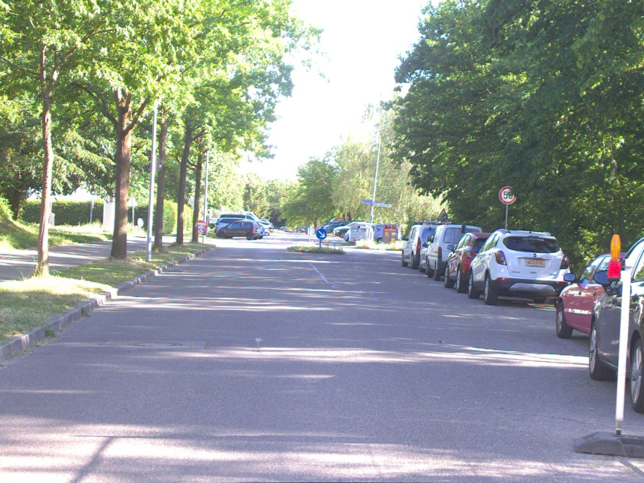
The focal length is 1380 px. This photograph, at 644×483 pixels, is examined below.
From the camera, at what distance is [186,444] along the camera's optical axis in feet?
31.2

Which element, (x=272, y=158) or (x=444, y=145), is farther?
(x=272, y=158)

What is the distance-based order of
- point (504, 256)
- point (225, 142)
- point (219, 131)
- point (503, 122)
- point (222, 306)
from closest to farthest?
1. point (222, 306)
2. point (504, 256)
3. point (503, 122)
4. point (219, 131)
5. point (225, 142)

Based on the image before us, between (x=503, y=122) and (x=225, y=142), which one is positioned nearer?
(x=503, y=122)

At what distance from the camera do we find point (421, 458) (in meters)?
9.23

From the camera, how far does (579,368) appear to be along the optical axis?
1611cm

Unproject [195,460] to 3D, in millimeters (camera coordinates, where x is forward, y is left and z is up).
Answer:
(9038, 827, -1423)

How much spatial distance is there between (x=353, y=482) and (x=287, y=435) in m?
1.79

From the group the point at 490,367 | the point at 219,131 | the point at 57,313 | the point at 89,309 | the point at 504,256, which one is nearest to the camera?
the point at 490,367

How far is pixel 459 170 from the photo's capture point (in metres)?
54.7

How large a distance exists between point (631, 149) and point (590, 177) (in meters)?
2.74

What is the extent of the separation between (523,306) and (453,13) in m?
26.2

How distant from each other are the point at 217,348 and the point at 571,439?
7049mm

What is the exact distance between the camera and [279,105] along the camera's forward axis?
6492cm

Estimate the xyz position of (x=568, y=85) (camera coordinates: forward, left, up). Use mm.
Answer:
(29744, -5331, 3349)

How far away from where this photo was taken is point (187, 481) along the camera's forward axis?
8.28 meters

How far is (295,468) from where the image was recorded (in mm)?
8791

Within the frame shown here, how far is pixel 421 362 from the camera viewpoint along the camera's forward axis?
15.6m

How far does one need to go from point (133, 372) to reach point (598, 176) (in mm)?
20688

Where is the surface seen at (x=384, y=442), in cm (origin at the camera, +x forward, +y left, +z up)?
(991, -45, -143)

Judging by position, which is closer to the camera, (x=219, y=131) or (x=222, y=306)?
(x=222, y=306)

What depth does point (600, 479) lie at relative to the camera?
8645 mm

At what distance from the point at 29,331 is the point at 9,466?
827 cm
